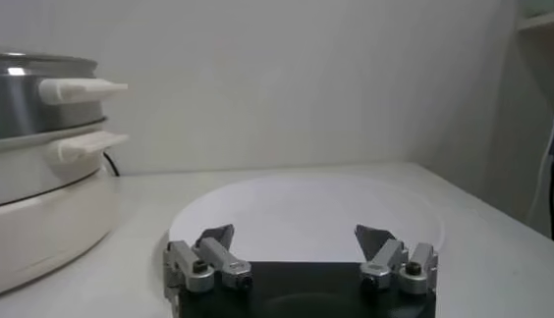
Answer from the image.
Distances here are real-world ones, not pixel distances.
Query: Find the distance between the point at (x=408, y=193) and the point at (x=64, y=148).
Result: Straight line: 418 mm.
Query: Hey, which is nearer the camera, the point at (x=225, y=297) or the point at (x=45, y=114)?
Result: The point at (x=225, y=297) is nearer the lens.
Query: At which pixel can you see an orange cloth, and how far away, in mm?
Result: This photo doesn't show any orange cloth.
Query: Give me the range from the camera to the flat white plate seen at (x=306, y=209).
Result: Roughly 470 mm.
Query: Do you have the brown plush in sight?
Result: nope
